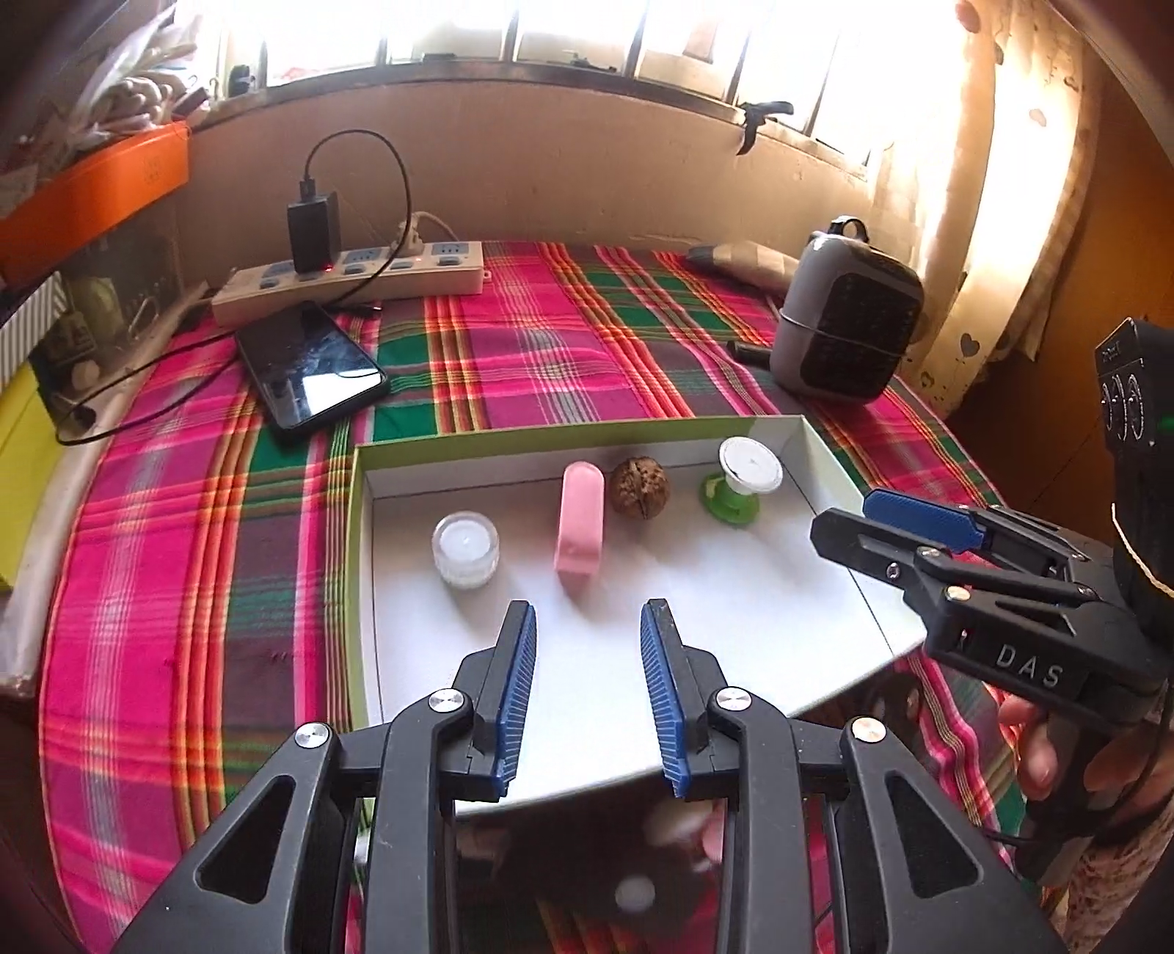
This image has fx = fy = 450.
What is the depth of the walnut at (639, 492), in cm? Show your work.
Actual span: about 2.8 cm
Edge pixels: (639, 457), (639, 517)
Span in pixels = 517 - 457 = 60 px
Distance = focal length * actual span / span in pixels = 450 * 2.8 / 60 = 21.0 cm
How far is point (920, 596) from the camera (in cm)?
10.1
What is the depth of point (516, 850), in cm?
11.8
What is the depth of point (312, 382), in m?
0.233
